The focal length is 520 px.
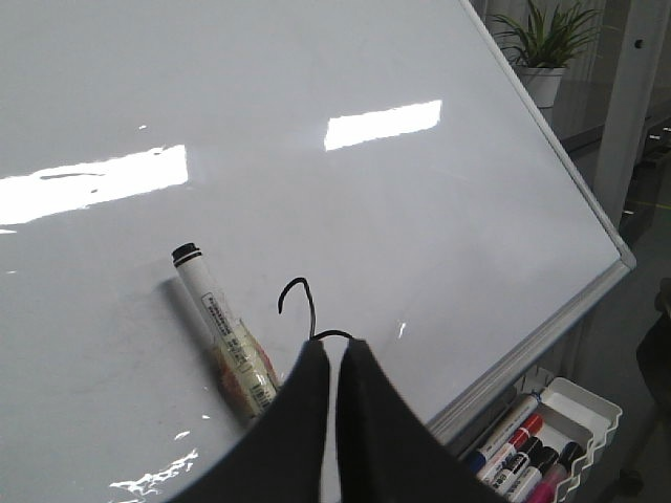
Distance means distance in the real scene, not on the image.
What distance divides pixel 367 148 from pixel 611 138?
350 mm

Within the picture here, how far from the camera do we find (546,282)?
50.0 cm

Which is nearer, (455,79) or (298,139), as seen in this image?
(298,139)

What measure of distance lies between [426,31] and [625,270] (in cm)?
34.8

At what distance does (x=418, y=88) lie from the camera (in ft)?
1.604

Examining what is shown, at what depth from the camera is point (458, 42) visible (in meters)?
0.559

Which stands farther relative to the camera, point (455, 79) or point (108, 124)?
point (455, 79)

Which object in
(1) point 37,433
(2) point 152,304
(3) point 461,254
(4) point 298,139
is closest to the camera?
(1) point 37,433

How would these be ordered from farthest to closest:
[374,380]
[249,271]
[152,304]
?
1. [249,271]
2. [152,304]
3. [374,380]

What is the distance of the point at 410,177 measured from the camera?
0.438 metres

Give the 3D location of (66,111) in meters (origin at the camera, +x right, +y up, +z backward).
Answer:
(-0.145, 0.064, -0.281)

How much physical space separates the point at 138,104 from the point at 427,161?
9.84 inches

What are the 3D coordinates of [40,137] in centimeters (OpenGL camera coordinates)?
(-15.2, 4.8, -26.8)

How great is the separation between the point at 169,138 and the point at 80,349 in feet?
0.432

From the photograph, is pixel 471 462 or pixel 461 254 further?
pixel 471 462

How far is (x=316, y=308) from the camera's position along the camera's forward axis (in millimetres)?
326

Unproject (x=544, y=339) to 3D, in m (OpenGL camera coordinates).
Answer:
(0.182, -0.095, -0.455)

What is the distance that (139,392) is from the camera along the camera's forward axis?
0.250 meters

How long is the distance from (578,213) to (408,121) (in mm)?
259

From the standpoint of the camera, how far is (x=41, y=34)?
287 mm

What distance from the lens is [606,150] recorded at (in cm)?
61.3

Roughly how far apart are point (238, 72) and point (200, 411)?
0.226m

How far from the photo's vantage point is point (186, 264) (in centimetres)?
26.4
